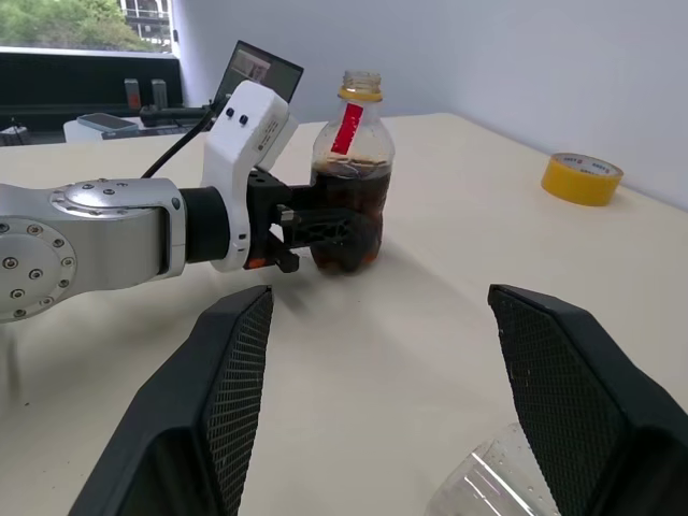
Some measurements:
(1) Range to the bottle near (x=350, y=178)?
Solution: around 0.313 meters
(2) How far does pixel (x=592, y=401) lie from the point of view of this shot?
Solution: around 0.064 meters
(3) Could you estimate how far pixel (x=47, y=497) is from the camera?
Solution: around 0.204 meters
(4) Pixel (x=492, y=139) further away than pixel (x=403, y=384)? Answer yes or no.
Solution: yes
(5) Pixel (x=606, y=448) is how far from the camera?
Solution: around 0.061 meters
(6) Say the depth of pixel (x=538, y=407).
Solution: around 0.079 meters
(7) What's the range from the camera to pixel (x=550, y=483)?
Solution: around 0.075 meters
